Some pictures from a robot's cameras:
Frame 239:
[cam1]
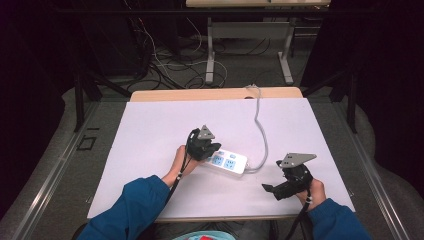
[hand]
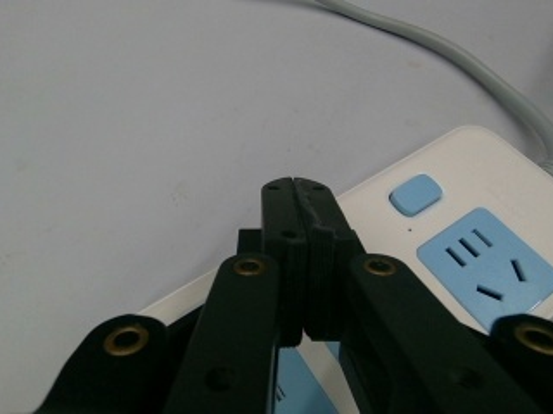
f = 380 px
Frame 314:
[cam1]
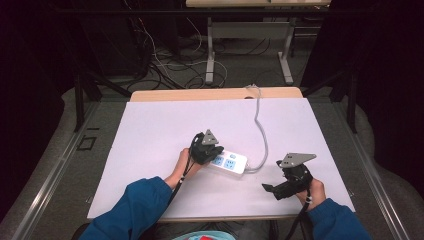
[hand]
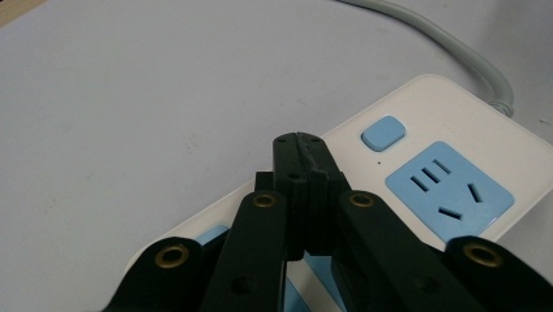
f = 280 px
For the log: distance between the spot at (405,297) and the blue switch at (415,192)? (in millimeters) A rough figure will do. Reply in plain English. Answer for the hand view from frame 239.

Estimated: 75 millimetres.

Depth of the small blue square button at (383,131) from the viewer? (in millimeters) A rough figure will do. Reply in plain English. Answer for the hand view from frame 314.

Somewhere near 115 millimetres.

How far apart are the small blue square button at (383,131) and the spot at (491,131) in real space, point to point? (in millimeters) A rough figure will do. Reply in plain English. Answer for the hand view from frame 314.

roughly 45 millimetres

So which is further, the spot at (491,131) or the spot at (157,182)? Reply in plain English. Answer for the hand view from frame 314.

Probably the spot at (157,182).

